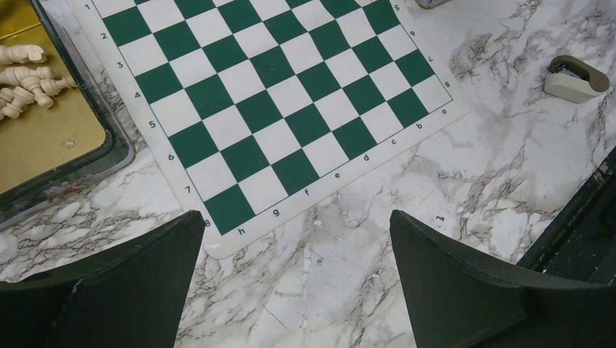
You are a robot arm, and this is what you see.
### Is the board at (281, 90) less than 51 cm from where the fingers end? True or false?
true

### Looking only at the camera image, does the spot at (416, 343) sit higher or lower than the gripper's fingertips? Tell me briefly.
In the camera image, the spot at (416, 343) appears lower than the gripper's fingertips.

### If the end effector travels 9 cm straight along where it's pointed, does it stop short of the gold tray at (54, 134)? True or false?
true

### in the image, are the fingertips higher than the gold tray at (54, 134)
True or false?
False.

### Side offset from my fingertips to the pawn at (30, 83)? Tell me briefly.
Around 24.7 cm to the left.

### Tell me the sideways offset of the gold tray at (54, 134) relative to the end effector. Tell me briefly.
It comes to 23.2 cm to the left.

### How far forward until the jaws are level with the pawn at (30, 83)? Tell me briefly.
17.0 cm forward.

